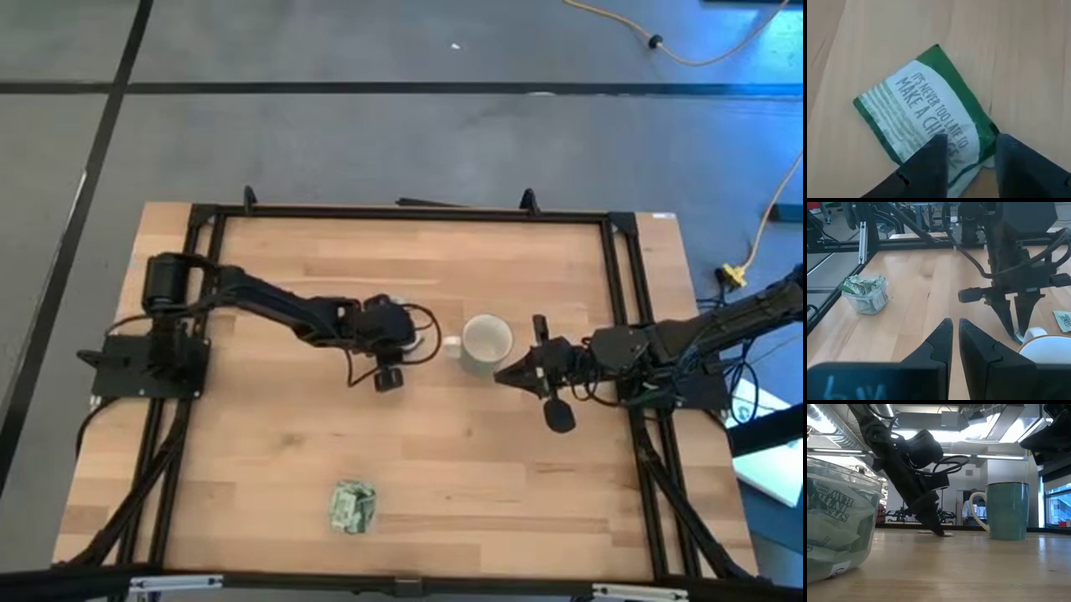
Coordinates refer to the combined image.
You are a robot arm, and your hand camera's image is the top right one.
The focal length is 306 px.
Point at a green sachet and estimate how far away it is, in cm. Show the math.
Location: (924, 119)
Endpoints: (895, 73), (970, 182)
Size in pixels = sqrt((970 - 895)^2 + (182 - 73)^2) = 132 px
True size: about 4.6 cm
Depth = focal length * true size / size in pixels = 306 * 4.6 / 132 = 10.7 cm
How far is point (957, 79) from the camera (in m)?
0.110
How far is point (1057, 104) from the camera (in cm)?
10.8
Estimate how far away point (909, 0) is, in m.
0.123
